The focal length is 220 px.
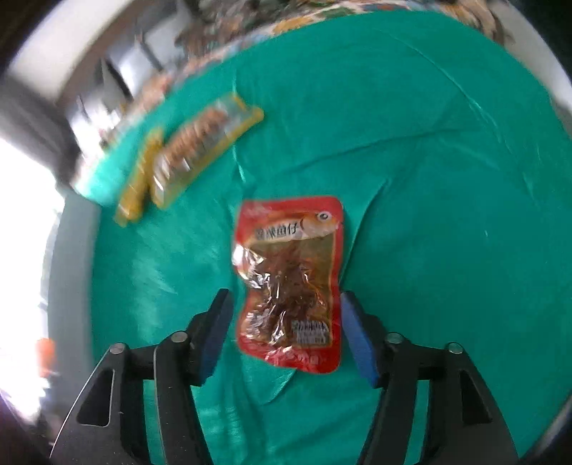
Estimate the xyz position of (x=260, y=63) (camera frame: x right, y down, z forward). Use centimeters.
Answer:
(-3.6, -27.5, 26.8)

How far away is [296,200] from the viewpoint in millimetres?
148

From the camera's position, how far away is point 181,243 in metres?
0.21

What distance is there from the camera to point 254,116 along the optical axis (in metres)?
0.21

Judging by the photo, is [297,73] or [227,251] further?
[297,73]

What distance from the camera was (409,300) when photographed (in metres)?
0.11

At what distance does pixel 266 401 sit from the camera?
127mm

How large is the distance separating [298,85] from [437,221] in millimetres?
205

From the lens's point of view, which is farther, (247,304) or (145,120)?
(145,120)

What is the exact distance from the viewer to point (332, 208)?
0.14 meters

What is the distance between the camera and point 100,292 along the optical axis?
0.897 feet

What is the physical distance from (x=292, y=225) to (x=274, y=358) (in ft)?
0.28

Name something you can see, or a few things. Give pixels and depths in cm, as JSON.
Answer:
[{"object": "red fish snack packet", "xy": [290, 279], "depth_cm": 13.0}, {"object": "cloth", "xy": [447, 215], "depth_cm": 11.5}]

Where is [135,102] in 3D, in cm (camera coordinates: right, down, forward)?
(-84.2, -77.3, 87.2)

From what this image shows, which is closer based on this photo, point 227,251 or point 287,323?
point 287,323

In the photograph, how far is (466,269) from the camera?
10.1cm

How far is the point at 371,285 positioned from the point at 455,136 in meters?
0.14

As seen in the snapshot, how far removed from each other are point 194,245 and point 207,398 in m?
0.14
